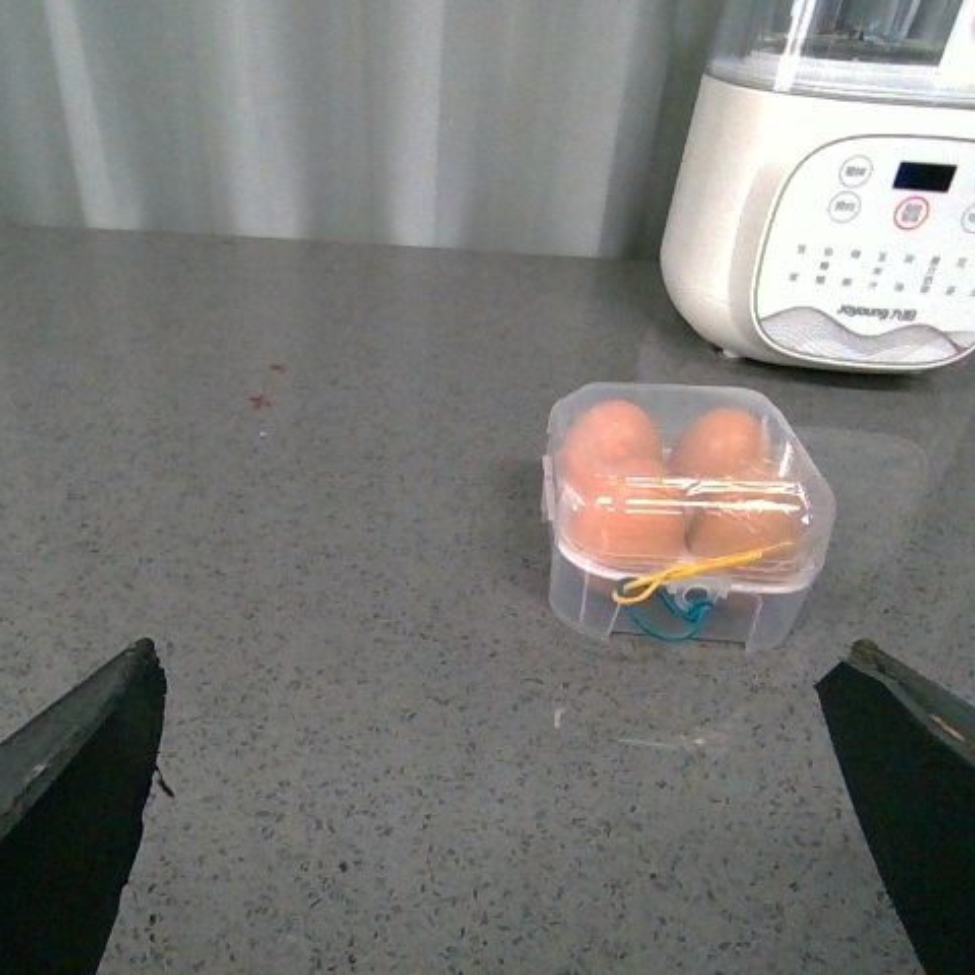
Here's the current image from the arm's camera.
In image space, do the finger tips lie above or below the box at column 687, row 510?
below
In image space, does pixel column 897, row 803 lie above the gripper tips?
no
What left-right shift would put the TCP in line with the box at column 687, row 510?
right by 0.087 metres
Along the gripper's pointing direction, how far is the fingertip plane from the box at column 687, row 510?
0.172 metres
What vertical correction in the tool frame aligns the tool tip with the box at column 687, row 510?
down by 0.079 metres
